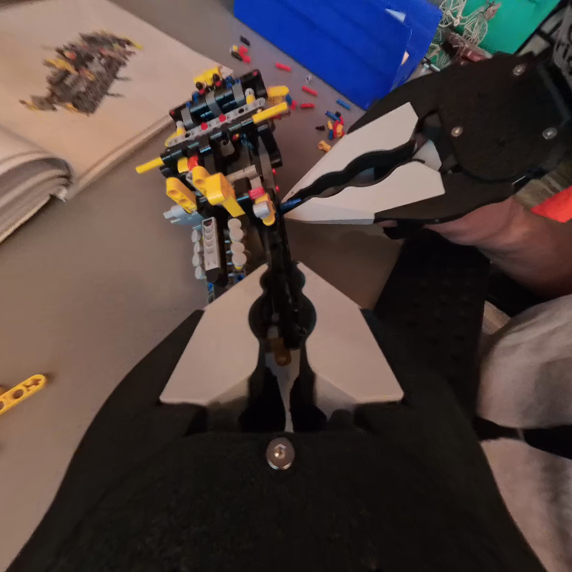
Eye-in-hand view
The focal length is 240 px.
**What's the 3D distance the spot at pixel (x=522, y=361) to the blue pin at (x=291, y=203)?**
Roughly 0.242 meters in a straight line.

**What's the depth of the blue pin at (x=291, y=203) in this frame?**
Its depth is about 0.169 meters.

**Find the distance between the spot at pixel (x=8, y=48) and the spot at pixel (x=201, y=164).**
Looks like 0.243 meters.

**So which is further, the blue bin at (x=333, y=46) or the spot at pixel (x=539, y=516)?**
I think the blue bin at (x=333, y=46).

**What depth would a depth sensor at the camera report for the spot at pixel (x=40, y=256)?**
The camera is 0.157 meters from the spot at pixel (x=40, y=256).

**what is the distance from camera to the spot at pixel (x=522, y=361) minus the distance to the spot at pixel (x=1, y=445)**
The spot at pixel (x=522, y=361) is farther by 0.093 meters.

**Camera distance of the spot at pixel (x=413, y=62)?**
Maybe 0.406 meters.

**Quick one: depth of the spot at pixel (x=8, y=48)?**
The camera is 0.217 meters from the spot at pixel (x=8, y=48).

